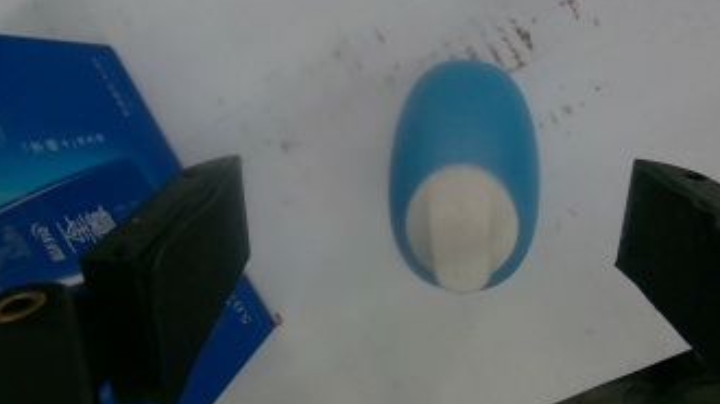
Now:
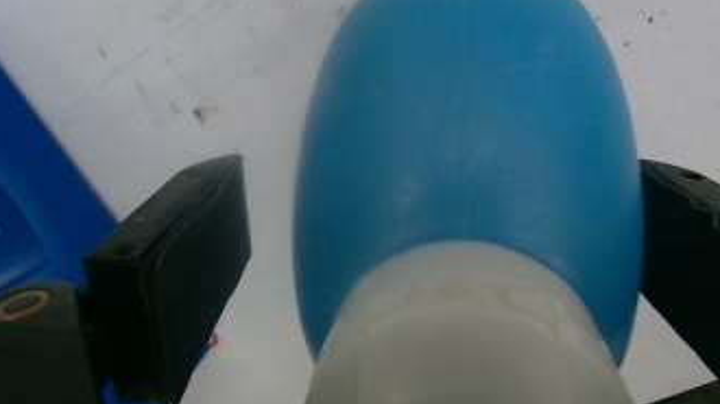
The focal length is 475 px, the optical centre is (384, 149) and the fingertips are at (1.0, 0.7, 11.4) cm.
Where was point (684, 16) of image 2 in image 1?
[620, 86]
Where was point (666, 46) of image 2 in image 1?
[610, 106]
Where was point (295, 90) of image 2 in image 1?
[354, 132]
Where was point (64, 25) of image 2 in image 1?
[196, 82]
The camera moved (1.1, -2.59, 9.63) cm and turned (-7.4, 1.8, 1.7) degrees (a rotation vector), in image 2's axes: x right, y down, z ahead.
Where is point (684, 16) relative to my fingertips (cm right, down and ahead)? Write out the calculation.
Same point in image 1: (620, 86)
Lens distortion: small
With the camera's turn undone = (620, 86) rotated by (7.4, -1.8, -1.7) degrees = (605, 17)
Disparity in x = 605 − 684 = -79 px
Pixels from centre = 605 − 384 = 221 px
Depth = (focal length × move right − pixels from centre × move ahead) ÷ disparity = (475 × 1.1 − 221 × 9.63) ÷ (-79) = (522.5 − 2128.23) ÷ (-79) = -1605.73 ÷ (-79) = 20.3 cm
Right of the camera = (x − centre x) × depth ÷ focal length = (684 − 384) × 20.3 ÷ 475 = 12.8 cm
Down from the camera = (y − centre y) × depth ÷ focal length = (16 − 149) × 20.3 ÷ 475 = -5.7 cm
From the fingertips = (right, down, depth) − fingertips = (12.8, -5.7, 20.3) − (1.0, 0.7, 11.4) = (11.8, -6.4, 8.9) cm
Between the fingers? no
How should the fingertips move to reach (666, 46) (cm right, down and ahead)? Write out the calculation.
Same point in image 1: (610, 106)
Lens distortion: small
With the camera's turn undone = (610, 106) rotated by (7.4, -1.8, -1.7) degrees = (594, 38)
Disparity in x = 594 − 666 = -72 px
Pixels from centre = 594 − 384 = 210 px
Depth = (focal length × move right − pixels from centre × move ahead) ÷ disparity = (475 × 1.1 − 210 × 9.63) ÷ (-72) = (522.5 − 2022.3) ÷ (-72) = -1499.8 ÷ (-72) = 20.8 cm
Right of the camera ≈ 12.5 cm
Down from the camera ≈ -4.5 cm
From the fingertips = (right, down, depth) − fingertips = (12.5, -4.5, 20.8) − (1.0, 0.7, 11.4) = (11.5, -5.2, 9.4) cm
Between the fingers? no
